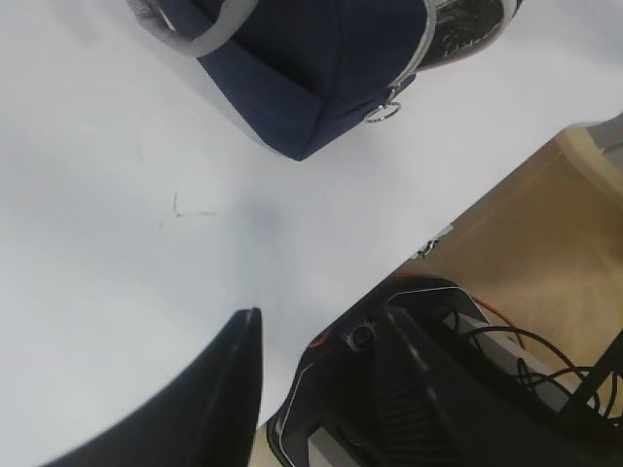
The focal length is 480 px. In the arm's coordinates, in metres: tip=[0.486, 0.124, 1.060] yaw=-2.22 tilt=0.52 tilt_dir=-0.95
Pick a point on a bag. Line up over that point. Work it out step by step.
Bag: pixel (312, 68)
Where the gripper would land: (258, 296)
Gap right in the picture ≈ 0.017 m
Gap up in the picture ≈ 0.130 m
Picture right, in the arm's axes = (cos(yaw), sin(yaw)) = (cos(-2.22), sin(-2.22)) = (-0.605, -0.797)
Picture up, in the arm's axes = (-sin(yaw), cos(yaw)) = (0.797, -0.605)
Move = gap right × picture right + gap up × picture up = 0.017 × (-0.605, -0.797) + 0.130 × (0.797, -0.605) = (0.093, -0.092) m
Target = tip + move = (0.486, 0.124) + (0.093, -0.092) = (0.579, 0.032) m
Distance to move = √(0.093² + (-0.092)²) = 0.131 m
Lined up before the move (within 0.02 m)? 0.131 ≥ 0.02, so no
